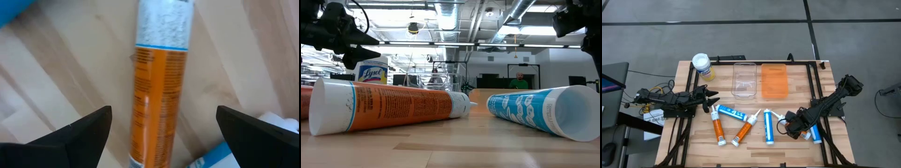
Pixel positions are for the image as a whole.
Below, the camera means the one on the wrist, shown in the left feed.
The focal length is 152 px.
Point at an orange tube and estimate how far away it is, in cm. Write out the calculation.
Location: (159, 93)
Edges: (134, 81), (181, 85)
Apparent size = √((181 − 134)² + (85 − 81)²) = 47 px
Physical size ≈ 4.4 cm
Distance from the camera = focal length × physical size ÷ apparent size = 152 × 4.4 ÷ 47 = 14.2 cm
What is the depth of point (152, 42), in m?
0.122
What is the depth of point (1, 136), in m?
0.190
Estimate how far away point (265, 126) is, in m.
0.072
